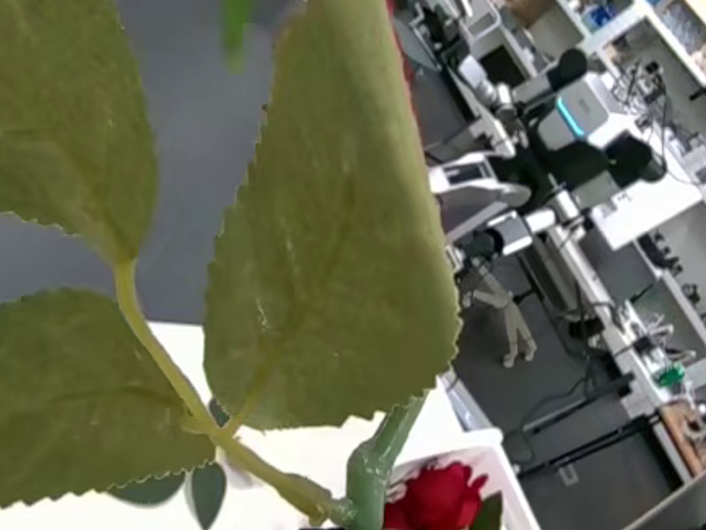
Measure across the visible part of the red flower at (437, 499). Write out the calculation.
Actual size ≈ 7.9 cm
Edge pixels: (406, 491), (479, 510)
Size in the image = √((479 - 406)² + (510 - 491)²) = 75 px
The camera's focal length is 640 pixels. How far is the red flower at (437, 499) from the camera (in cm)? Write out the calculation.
Depth = focal length × actual size / size in the image = 640 × 7.9 / 75 = 67.4 cm
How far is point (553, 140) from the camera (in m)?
2.052
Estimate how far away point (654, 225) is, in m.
2.658
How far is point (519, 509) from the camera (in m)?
0.739
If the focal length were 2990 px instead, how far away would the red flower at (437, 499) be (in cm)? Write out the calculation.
Depth = focal length × actual size / size in the image = 2990 × 7.9 / 75 = 314.9 cm
